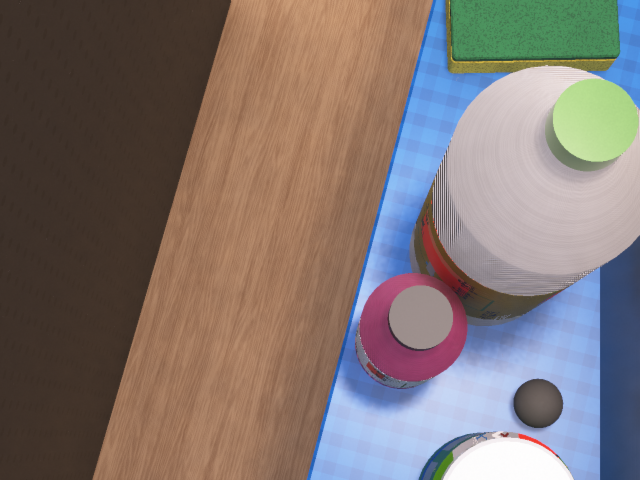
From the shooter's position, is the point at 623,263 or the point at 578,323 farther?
the point at 578,323

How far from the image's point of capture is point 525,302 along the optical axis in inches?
24.03

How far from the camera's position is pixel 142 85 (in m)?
1.262

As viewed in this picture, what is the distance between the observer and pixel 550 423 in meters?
0.706

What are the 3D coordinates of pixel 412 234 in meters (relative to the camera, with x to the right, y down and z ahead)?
(0.054, -0.003, 0.730)

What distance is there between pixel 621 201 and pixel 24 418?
78.2cm

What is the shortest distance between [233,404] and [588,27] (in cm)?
95.2

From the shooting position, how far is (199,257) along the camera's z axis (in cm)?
161.2

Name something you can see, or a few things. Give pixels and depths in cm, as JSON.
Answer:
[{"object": "bottle", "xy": [531, 192], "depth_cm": 47.3}]

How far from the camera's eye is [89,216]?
1.182m

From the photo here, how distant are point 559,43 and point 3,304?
0.487 metres

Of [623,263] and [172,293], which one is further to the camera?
[172,293]

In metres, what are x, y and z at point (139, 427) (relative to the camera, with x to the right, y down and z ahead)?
(-0.229, 0.238, 1.577)

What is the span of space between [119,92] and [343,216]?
51.1 centimetres

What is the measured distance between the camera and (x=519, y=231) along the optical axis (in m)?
0.490

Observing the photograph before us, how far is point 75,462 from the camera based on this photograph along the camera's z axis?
4.688ft

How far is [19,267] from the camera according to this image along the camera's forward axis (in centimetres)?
99.0

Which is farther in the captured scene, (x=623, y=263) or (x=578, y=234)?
(x=623, y=263)
